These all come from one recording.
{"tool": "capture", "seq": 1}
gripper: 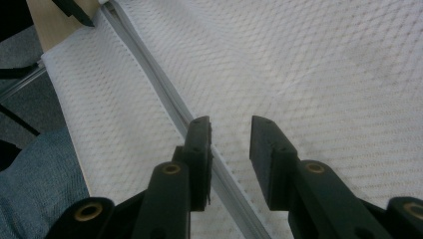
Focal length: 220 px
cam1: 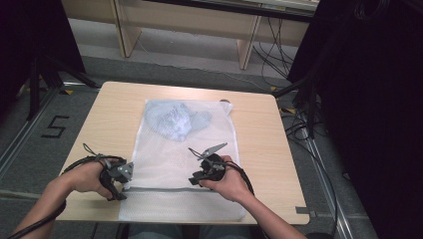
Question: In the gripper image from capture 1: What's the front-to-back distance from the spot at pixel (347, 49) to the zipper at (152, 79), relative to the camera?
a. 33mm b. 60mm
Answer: a.

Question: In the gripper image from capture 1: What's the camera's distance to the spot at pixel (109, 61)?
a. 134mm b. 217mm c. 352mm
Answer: b.

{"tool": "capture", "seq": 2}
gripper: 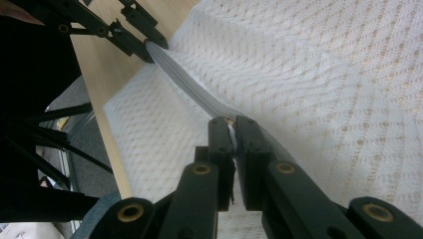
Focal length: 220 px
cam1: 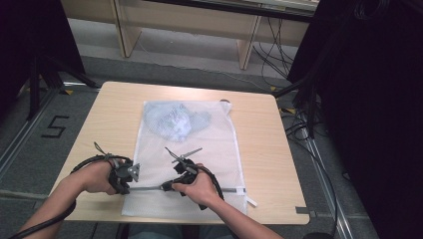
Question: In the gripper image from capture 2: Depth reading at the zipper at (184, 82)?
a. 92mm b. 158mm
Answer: b.

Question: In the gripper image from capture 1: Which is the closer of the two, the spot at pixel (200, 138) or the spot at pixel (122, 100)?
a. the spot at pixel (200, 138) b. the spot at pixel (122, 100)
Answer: a.

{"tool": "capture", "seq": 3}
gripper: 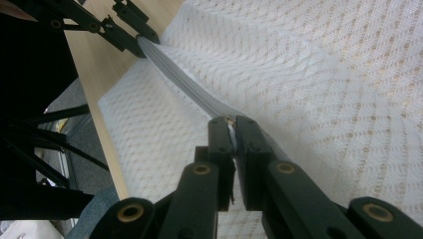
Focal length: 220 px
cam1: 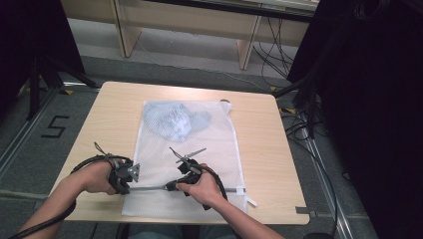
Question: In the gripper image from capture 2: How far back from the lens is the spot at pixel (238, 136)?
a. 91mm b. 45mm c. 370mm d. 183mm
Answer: a.

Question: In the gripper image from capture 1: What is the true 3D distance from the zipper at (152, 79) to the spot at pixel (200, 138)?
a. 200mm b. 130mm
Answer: b.

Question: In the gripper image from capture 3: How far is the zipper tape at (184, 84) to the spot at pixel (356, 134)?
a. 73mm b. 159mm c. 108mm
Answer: c.

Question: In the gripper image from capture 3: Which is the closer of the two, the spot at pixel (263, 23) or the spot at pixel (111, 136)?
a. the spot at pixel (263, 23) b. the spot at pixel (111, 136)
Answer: a.

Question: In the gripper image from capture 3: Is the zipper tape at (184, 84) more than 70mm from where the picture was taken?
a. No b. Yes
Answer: b.

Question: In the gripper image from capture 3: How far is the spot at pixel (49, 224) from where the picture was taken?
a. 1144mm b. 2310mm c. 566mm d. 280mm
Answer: a.

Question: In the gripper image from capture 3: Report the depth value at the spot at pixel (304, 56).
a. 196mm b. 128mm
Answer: b.

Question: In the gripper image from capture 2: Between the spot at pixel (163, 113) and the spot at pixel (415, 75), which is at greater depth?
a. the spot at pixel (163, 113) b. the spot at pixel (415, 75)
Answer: a.

